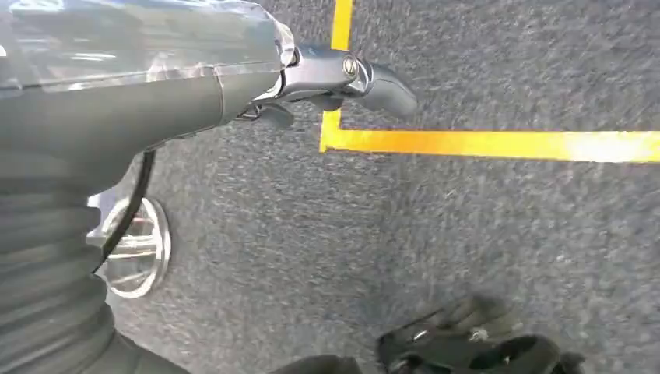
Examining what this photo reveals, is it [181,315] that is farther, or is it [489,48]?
[181,315]

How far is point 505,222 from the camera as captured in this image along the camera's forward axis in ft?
1.788

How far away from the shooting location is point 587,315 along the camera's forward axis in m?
0.484

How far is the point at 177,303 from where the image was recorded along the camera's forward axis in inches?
34.31

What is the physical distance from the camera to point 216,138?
866mm

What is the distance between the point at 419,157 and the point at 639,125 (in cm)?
32.0

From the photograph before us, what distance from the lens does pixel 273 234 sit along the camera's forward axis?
755 millimetres

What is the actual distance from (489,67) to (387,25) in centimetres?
22.3

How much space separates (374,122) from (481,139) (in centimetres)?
20.3

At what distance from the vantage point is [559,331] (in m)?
0.497

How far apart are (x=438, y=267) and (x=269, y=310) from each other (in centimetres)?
38.5

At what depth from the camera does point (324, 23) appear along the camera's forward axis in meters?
0.745

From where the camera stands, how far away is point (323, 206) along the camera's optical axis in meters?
0.704

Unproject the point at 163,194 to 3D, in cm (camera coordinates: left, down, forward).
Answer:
(48.8, 1.6, 94.0)

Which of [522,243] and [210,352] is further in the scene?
[210,352]

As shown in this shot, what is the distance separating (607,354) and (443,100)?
0.463 meters

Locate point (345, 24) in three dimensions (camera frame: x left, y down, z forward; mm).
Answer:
(-21, -356, 720)

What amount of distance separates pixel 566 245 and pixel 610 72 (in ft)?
0.885

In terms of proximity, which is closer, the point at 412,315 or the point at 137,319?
the point at 412,315

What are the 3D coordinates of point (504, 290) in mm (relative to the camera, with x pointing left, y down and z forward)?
(-274, 164, 536)

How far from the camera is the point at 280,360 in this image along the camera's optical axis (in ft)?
2.347
